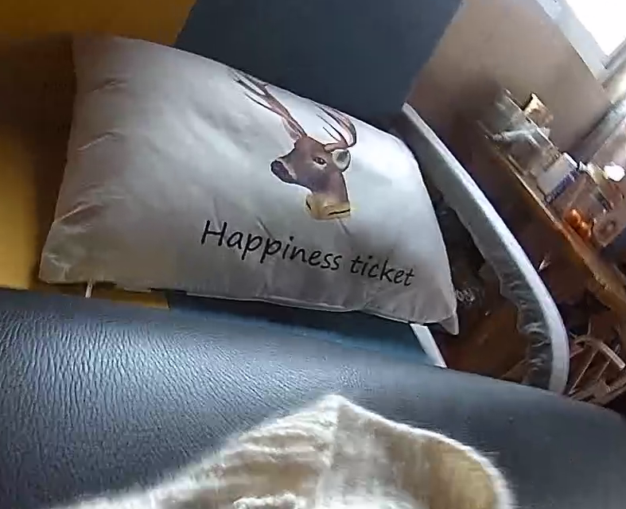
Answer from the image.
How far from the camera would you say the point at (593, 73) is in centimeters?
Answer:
Approx. 130 centimeters
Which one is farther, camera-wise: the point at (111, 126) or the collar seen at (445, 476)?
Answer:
The point at (111, 126)
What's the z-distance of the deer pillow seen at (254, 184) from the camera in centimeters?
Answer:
Approx. 49 centimeters
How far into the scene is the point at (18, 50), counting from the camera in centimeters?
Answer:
Approx. 49 centimeters
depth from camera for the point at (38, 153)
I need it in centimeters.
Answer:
Approx. 48 centimeters
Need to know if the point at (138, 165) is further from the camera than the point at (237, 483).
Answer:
Yes
